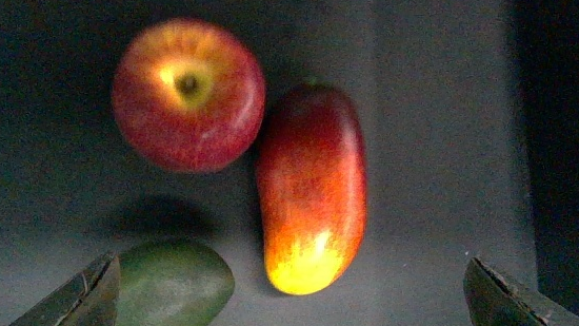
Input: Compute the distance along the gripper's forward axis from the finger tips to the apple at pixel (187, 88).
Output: About 8.5cm along the axis.
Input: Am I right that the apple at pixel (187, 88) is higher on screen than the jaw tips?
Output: Yes.
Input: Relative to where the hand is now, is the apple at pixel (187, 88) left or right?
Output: My answer: left.
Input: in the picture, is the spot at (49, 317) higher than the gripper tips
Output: No.
